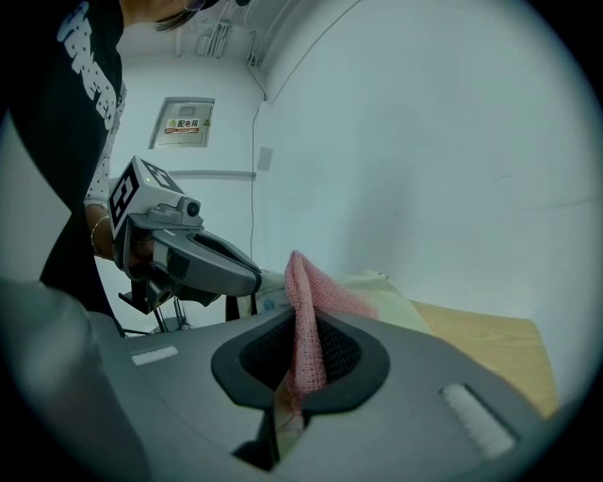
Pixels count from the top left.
Q: How far from the camera would you say the posted sign located at column 189, row 124 is? Answer in centimetres. Just the number.
A: 78.2
Q: Of the two, the spot at pixel column 370, row 172 and the spot at pixel column 236, row 175, which is closest to the camera?
A: spot at pixel column 370, row 172
Q: Checking: how far is the spot at pixel column 188, row 228 from my camera right now? Answer in centimetres. Just the number.
A: 13.6
Q: Need the closer of the spot at pixel column 279, row 112 and the spot at pixel column 373, row 246 to the camera.
A: spot at pixel column 373, row 246
